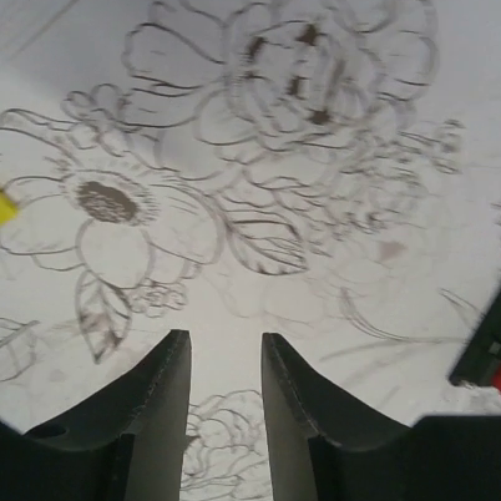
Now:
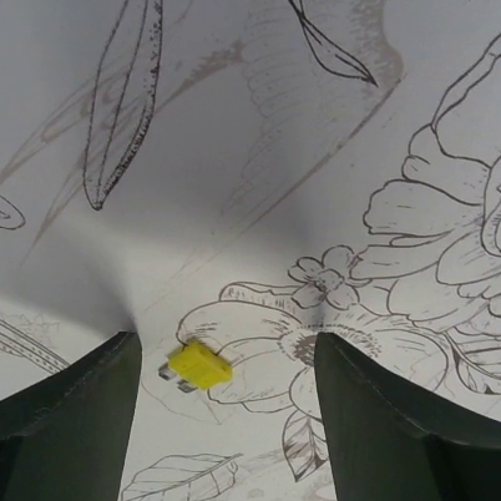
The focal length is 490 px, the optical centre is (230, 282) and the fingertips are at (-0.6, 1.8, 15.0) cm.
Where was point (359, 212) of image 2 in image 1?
[119, 51]
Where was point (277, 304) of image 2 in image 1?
[55, 140]
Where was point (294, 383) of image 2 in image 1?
[82, 237]
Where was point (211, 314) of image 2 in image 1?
out of view
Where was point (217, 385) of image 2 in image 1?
[5, 229]
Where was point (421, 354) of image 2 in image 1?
[196, 218]
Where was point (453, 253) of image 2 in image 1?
[207, 110]
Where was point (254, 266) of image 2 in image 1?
[30, 93]
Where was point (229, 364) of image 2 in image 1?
[16, 205]
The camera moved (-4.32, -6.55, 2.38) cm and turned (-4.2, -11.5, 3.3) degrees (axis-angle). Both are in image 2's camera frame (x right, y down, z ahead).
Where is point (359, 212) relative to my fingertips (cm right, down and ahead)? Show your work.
Same point in image 1: (119, 51)
Lens distortion: small
Without the rotation = (119, 51) rotated by (4.2, 11.5, -3.3) degrees = (203, 17)
Shift in y = 17 − 212 = -195 px
Pixels from centre = 17 − 282 = -265 px
Depth = (focal length × move down − pixels from centre × move ahead) ÷ shift = (490 × (-6.55) − (-265) × 2.38) ÷ (-195) = (-3209.5 − (-630.7)) ÷ (-195) = -2578.8 ÷ (-195) = 13.2 cm
Right of the camera = (x − centre x) × depth ÷ focal length = (359 − 230) × 13.2 ÷ 490 = 3.5 cm
Down from the camera = (y − centre y) × depth ÷ focal length = (212 − 282) × 13.2 ÷ 490 = -1.9 cm
From the fingertips = (right, down, depth) − fingertips = (3.5, -1.9, 13.2) − (-0.6, 1.8, 15.0) = (4.1, -3.7, -1.8) cm
Between the fingers? no
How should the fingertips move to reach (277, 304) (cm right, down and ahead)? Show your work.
Same point in image 1: (55, 140)
Lens distortion: small
Without the rotation = (55, 140) rotated by (4.2, 11.5, -3.3) degrees = (149, 116)
Shift in y = 116 − 304 = -188 px
Pixels from centre = 116 − 282 = -166 px
Depth = (focal length × move down − pixels from centre × move ahead) ÷ shift = (490 × (-6.55) − (-166) × 2.38) ÷ (-188) = (-3209.5 − (-395.08)) ÷ (-188) = -2814.42 ÷ (-188) = 15.0 cm
Right of the camera = (x − centre x) × depth ÷ focal length = (277 − 230) × 15.0 ÷ 490 = 1.4 cm
Down from the camera = (y − centre y) × depth ÷ focal length = (304 − 282) × 15.0 ÷ 490 = 0.7 cm
From the fingertips = (right, down, depth) − fingertips = (1.4, 0.7, 15.0) − (-0.6, 1.8, 15.0) = (2.0, -1.1, 0.0) cm
Between the fingers? maybe
